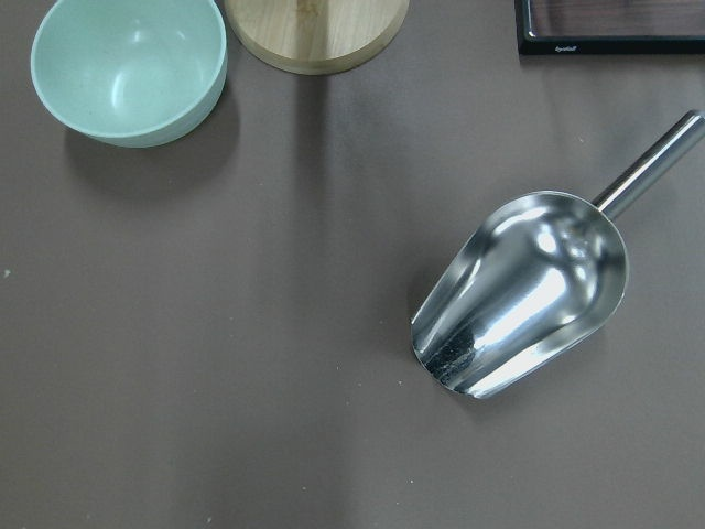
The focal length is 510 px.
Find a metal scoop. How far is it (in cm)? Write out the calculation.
Location: (537, 280)
Edge pixels: (534, 193), (610, 314)
Size in the image = √((610 - 534)² + (314 - 193)²) = 143 px
Physical size ≈ 9.0 cm
Depth = focal length · physical size / size in the image = 510 · 9.0 / 143 = 32.1 cm
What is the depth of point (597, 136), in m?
0.386
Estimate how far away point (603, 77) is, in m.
0.396
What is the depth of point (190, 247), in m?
0.374
